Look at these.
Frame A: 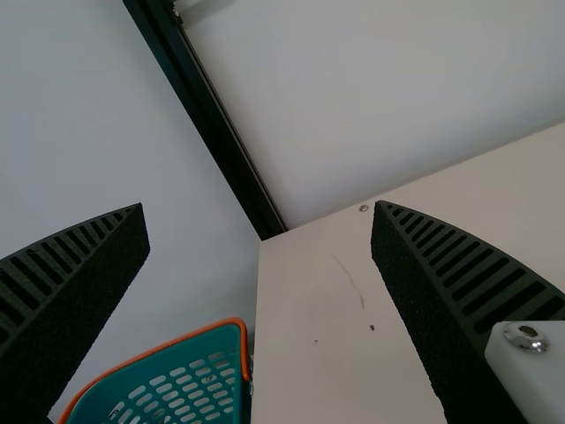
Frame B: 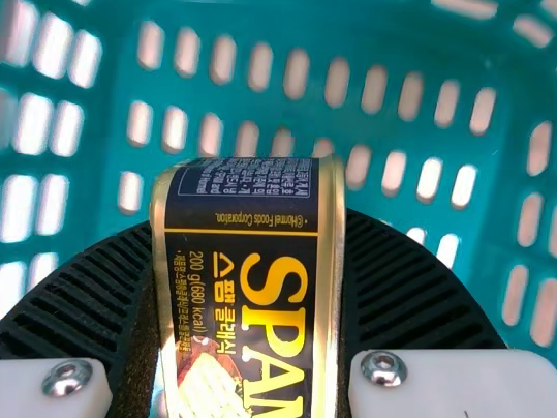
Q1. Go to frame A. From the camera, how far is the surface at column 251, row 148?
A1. 52.9 cm

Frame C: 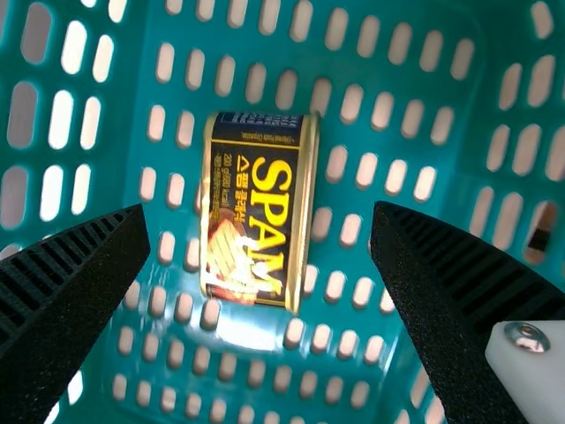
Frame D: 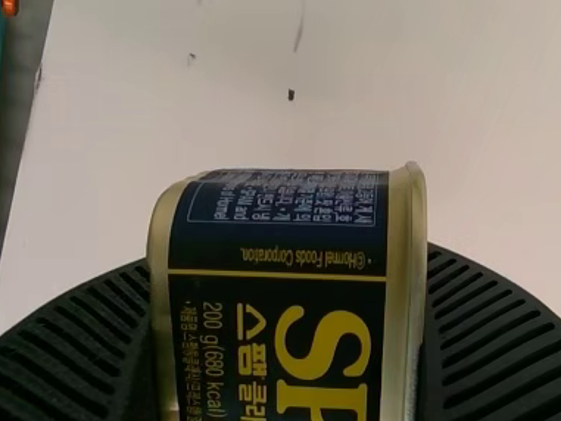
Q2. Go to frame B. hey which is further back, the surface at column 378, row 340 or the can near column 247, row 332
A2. The can near column 247, row 332

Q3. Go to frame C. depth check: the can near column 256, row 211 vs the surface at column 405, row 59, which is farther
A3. The surface at column 405, row 59

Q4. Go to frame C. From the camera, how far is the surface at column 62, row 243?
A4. 9.8 cm

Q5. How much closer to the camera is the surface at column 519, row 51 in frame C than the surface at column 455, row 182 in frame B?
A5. 3.3 cm

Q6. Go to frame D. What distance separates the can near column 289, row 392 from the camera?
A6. 10.2 cm

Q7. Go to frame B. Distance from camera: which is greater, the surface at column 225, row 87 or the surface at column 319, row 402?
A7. The surface at column 225, row 87

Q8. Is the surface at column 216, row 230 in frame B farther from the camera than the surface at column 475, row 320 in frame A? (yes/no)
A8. Yes

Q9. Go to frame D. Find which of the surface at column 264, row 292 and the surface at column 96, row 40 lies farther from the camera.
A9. The surface at column 96, row 40

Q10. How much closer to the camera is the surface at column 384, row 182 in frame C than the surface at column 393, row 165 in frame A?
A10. 34.2 cm

